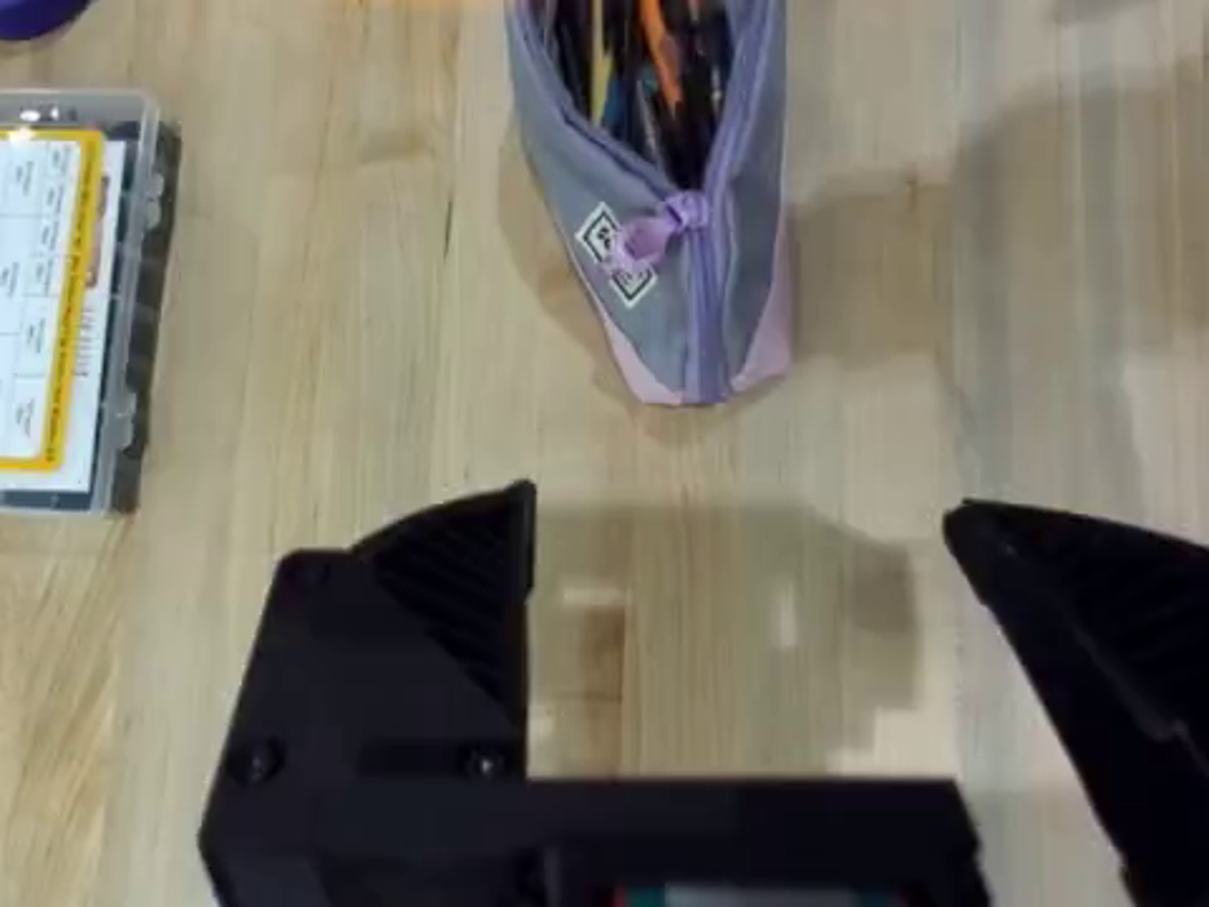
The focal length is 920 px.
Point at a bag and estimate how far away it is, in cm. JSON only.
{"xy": [681, 253], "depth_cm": 33.4}
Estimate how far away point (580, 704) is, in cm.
39.2
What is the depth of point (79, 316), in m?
0.405
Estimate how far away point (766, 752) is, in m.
0.381
